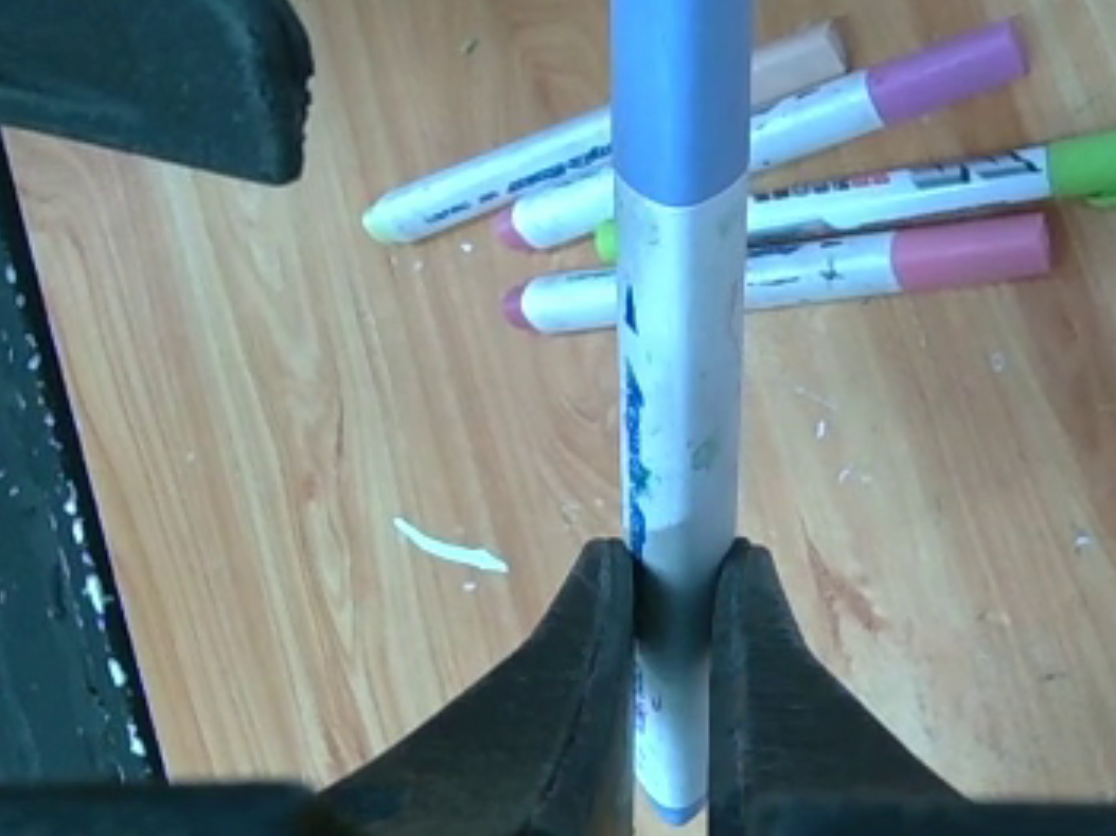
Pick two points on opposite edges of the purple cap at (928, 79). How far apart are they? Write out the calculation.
Actual size ≈ 3.2 cm
Edge pixels: (871, 101), (1023, 44)
Apparent size = √((1023 − 871)² + (101 − 44)²) = 162 px
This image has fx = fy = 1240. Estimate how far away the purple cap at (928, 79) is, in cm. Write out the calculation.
Depth = focal length × actual size / apparent size = 1240 × 3.2 / 162 = 24.5 cm
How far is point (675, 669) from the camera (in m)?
0.137
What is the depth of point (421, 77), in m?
0.305
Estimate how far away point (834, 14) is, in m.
0.266
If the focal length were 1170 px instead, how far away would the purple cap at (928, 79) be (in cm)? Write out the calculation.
Depth = focal length × actual size / apparent size = 1170 × 3.2 / 162 = 23.1 cm
